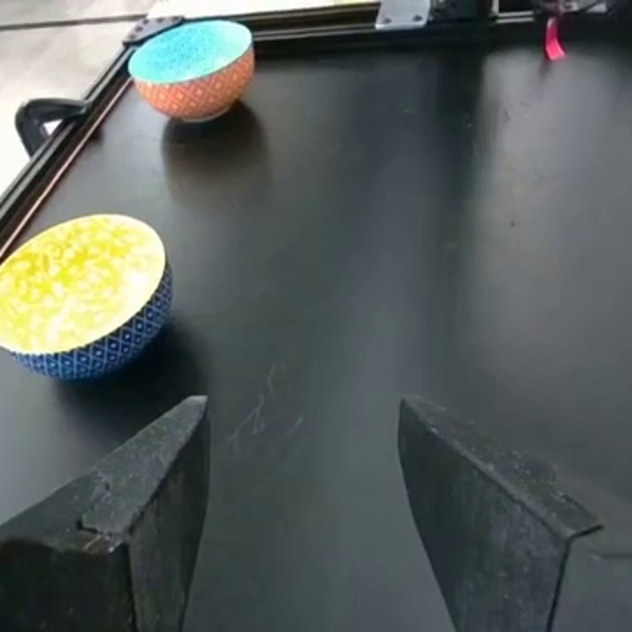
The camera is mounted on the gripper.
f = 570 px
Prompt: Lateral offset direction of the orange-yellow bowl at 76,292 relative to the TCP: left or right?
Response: left

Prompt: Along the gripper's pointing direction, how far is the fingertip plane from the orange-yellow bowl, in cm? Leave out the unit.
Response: 29.5

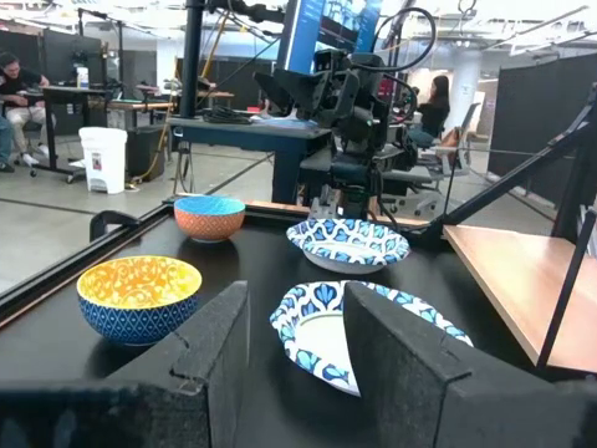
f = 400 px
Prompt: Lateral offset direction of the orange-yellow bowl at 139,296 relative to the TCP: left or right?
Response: left

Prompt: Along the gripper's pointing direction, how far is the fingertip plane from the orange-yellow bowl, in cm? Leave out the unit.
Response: 29.8

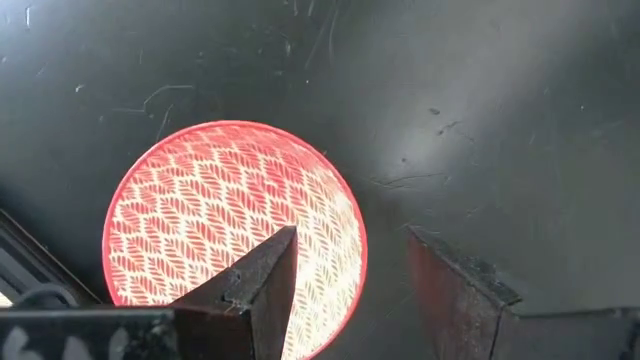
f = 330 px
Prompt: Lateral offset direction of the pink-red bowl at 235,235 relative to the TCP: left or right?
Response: left

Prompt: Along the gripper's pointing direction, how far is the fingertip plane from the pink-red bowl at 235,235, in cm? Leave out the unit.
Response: 7.0

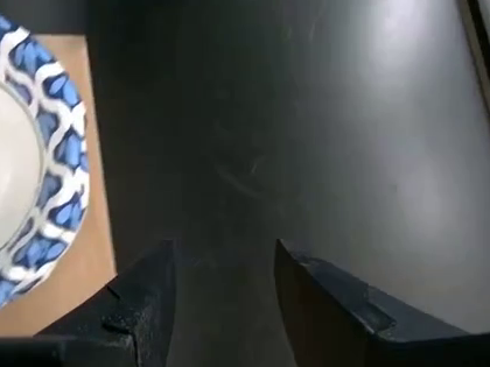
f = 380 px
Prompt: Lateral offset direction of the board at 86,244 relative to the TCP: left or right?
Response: left

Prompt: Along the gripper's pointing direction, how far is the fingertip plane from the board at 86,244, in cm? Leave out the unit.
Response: 14.6

